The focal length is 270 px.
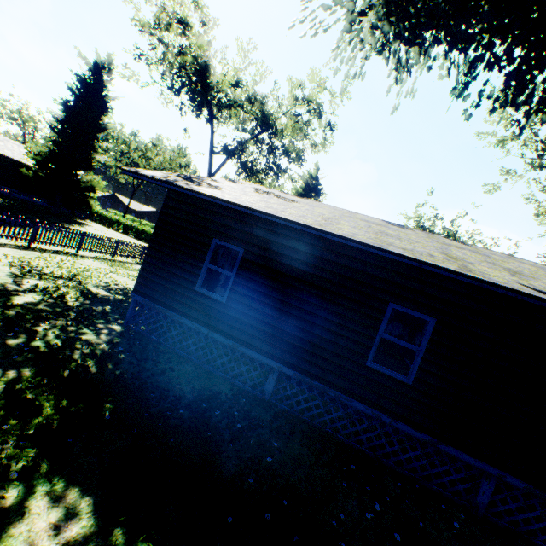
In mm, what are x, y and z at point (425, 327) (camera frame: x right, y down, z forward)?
(7609, 2707, 13641)

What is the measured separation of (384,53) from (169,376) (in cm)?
1445

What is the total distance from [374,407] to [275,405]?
2.44 m

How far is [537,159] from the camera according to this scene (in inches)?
792

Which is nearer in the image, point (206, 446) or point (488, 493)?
point (206, 446)

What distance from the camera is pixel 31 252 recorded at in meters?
12.8

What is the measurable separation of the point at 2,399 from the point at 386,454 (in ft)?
25.7

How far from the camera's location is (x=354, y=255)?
22.2 feet

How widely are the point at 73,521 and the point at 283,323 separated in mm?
5012

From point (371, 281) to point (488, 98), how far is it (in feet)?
20.6

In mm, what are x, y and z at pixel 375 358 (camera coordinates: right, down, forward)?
(4722, 3938, 12539)

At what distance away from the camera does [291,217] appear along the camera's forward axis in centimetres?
615

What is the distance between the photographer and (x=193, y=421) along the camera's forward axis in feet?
17.5

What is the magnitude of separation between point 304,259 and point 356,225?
6.21 feet

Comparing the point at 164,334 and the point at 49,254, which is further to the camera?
the point at 49,254

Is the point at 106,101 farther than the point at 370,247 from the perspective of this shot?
Yes

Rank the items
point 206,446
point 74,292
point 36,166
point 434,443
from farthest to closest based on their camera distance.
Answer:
point 36,166 > point 74,292 > point 434,443 > point 206,446

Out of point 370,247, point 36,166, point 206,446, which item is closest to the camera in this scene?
point 206,446

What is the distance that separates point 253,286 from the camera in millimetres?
7449

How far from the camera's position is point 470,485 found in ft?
19.1

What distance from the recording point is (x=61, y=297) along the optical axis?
8.91 metres

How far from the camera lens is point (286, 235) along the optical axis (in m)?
7.29

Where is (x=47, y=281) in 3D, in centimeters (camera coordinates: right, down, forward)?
(-827, 30, 1000)
